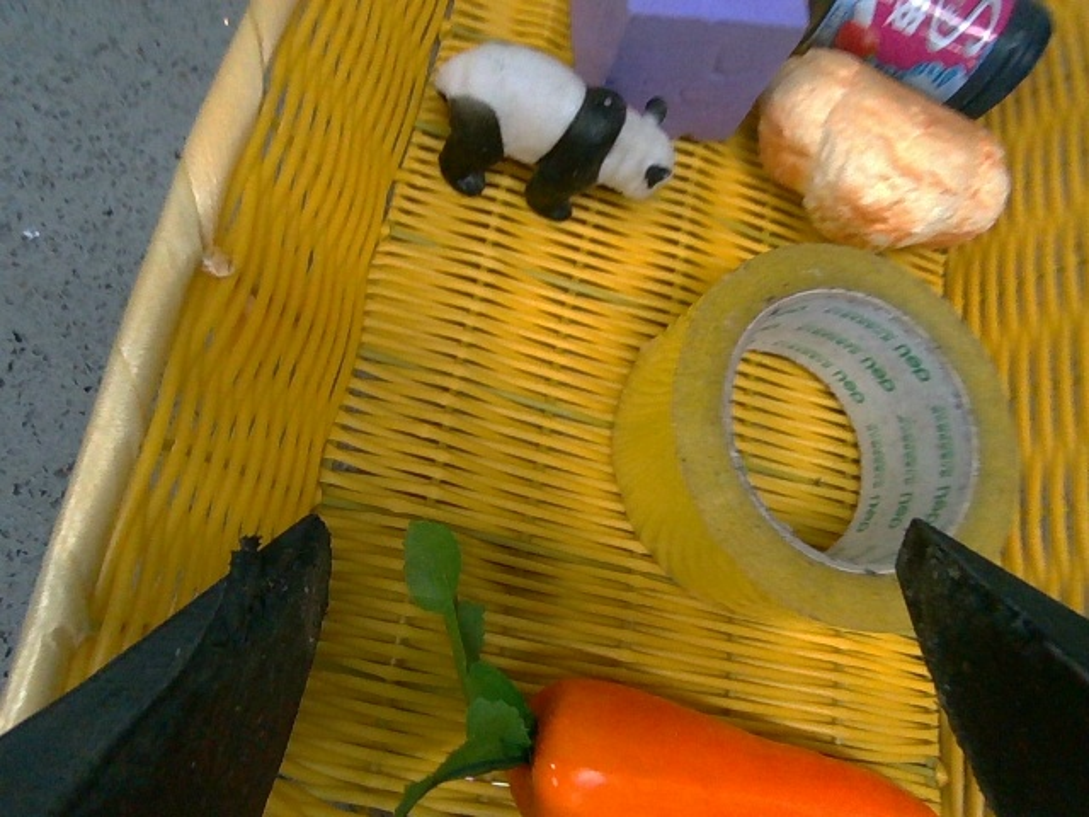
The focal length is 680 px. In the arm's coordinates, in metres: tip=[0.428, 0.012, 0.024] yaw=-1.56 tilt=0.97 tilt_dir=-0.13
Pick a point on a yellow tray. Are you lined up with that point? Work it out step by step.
Yellow tray: pixel (405, 349)
Going straight down, the gripper lands at: (497, 632)
Gap right in the picture ≈ -0.035 m
Gap up in the picture ≈ 0.081 m
Picture right, in the arm's axes = (cos(yaw), sin(yaw)) = (cos(-1.56), sin(-1.56)) = (0.011, -1.000)
Picture up, in the arm's axes = (-sin(yaw), cos(yaw)) = (1.000, 0.011)
Move = gap right × picture right + gap up × picture up = -0.035 × (0.011, -1.000) + 0.081 × (1.000, 0.011) = (0.081, 0.036) m
Goal = tip + move = (0.428, 0.012) + (0.081, 0.036) = (0.509, 0.048) m
Distance to move = √(0.081² + 0.036²) = 0.089 m
Lined up (within 0.02 m)? 0.089 ≥ 0.02, so no
